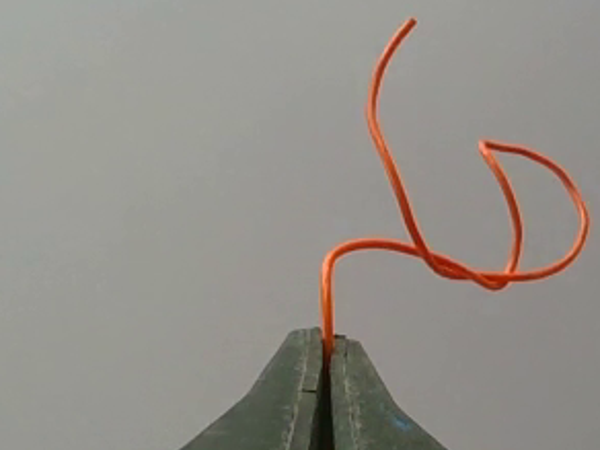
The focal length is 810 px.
### Give me the direct distance from the surface at [222, 346] to the surface at [95, 321]. Roughly is fine.
Best guess: 0.09 m.

### Does the surface at [95, 321] lie farther from the camera than the surface at [311, 389]?
Yep.

### Quick one: depth of the surface at [212, 342]? Roughly is fine.
0.55 m or so.

### Say the depth of the surface at [118, 190]. Roughly is fine.
The surface at [118, 190] sits about 0.55 m away.

### Tell me the distance between the camera and the surface at [103, 206]. Roughly is fine.
Its depth is about 0.54 m.

### Say the depth of the surface at [222, 346]. Roughly is fine.
It's roughly 0.55 m from the lens.

### How far does the surface at [323, 91] lie from the point of view of this shot? Roughly is fine.
Somewhere near 0.57 m.

